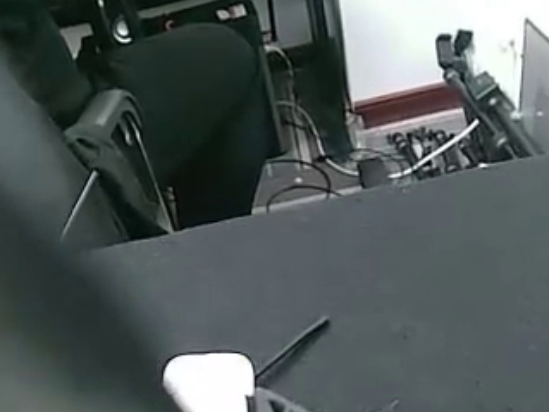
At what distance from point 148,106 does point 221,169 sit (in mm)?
108

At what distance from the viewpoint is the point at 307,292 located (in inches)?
13.59

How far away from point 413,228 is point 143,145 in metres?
0.375

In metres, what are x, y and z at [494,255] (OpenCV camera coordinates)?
(0.094, 0.021, 0.336)

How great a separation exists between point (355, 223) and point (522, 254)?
7.7 centimetres

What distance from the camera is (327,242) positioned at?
366mm

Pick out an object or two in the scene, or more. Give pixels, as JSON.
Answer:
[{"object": "white plug", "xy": [207, 385]}]

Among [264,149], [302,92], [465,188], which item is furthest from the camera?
[302,92]

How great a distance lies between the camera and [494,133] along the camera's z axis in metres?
0.817

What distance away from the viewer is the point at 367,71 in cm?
96.4

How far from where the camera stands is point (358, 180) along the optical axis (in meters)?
0.885

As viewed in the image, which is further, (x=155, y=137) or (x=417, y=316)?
(x=155, y=137)

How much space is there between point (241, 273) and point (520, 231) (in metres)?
0.125

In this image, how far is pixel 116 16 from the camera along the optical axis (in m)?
0.821

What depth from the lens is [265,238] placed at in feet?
1.244

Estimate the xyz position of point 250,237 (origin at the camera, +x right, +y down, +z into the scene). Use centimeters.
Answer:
(-1.2, 1.5, 38.2)

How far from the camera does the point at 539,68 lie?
2.473 feet

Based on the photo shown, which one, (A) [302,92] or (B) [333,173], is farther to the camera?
(A) [302,92]
